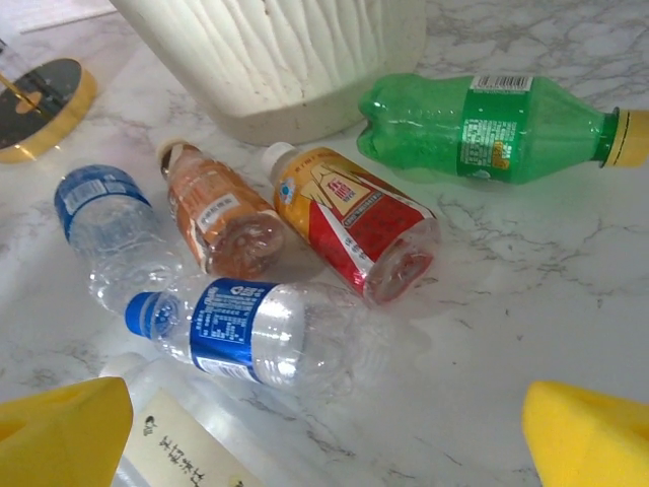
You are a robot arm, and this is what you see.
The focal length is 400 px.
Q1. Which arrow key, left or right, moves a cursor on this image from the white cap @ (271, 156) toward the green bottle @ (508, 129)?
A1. right

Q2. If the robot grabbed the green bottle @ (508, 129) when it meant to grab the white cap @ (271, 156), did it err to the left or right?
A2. right

